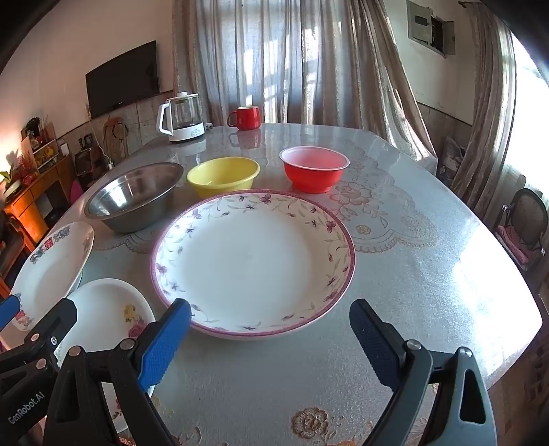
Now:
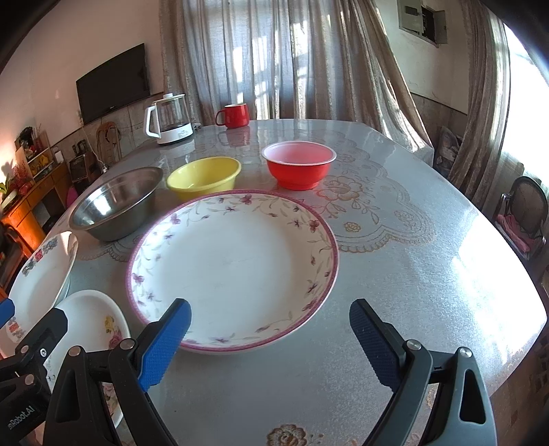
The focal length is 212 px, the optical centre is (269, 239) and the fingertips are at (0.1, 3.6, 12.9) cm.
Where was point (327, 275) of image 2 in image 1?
[344, 270]
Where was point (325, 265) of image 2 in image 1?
[342, 261]
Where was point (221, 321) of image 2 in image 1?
[245, 310]
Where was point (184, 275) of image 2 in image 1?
[206, 267]
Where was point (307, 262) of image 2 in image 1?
[325, 259]
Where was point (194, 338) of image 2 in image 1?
[221, 326]
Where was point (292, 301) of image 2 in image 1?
[313, 293]
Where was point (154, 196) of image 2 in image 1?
[173, 191]
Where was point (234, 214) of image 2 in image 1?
[254, 213]
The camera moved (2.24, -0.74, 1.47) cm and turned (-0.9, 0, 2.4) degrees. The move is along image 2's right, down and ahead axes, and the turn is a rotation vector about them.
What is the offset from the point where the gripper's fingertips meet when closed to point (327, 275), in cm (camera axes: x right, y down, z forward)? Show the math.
Same point in image 1: (344, 270)
Lens distortion: too large to triangulate
Depth ≈ 17.1 cm
Right of the camera ≈ 4.8 cm
Down from the camera ≈ 3.0 cm
From the fingertips = (right, down, depth) - fingertips = (4.8, 3.0, 17.1) - (0.1, 3.6, 12.9) = (4.7, -0.6, 4.2) cm
Between the fingers? no
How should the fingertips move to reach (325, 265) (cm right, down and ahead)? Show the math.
Same point in image 1: (342, 261)
Lens distortion: too large to triangulate
Depth ≈ 18.5 cm
Right of the camera = (x - centre x) · depth / focal length = (325 - 269) · 18.5 / 212 = 4.9 cm
Down from the camera = (y - centre y) · depth / focal length = (265 - 239) · 18.5 / 212 = 2.3 cm
From the fingertips = (right, down, depth) - fingertips = (4.9, 2.3, 18.5) - (0.1, 3.6, 12.9) = (4.8, -1.3, 5.6) cm
Between the fingers? no
